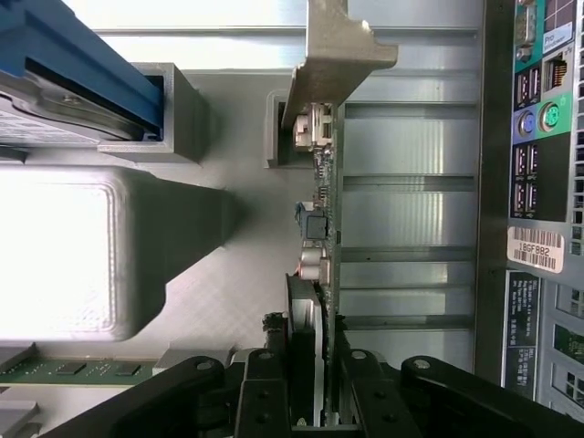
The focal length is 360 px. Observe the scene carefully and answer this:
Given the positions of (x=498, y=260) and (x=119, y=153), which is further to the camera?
(x=498, y=260)

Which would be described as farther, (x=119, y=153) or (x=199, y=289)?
(x=199, y=289)

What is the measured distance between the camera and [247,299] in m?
0.199

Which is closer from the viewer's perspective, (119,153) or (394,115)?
(119,153)

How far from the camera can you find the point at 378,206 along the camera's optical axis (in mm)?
200

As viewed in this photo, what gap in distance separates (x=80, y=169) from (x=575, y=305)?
0.204 m

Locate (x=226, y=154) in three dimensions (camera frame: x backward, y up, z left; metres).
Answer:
(-0.193, 0.037, 0.035)

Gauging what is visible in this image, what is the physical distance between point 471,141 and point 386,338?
11.9 cm

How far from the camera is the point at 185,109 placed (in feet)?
0.541

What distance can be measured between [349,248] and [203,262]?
8.1cm

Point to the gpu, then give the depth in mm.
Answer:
(328, 229), 129 mm

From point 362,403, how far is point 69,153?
188 millimetres

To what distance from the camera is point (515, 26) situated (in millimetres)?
173

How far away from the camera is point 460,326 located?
0.203m

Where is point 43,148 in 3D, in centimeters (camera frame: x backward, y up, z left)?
(-18.4, 3.9, 12.8)

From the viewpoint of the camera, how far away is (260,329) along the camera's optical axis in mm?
200

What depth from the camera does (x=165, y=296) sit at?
0.234ft

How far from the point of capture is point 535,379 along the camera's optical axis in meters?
0.189
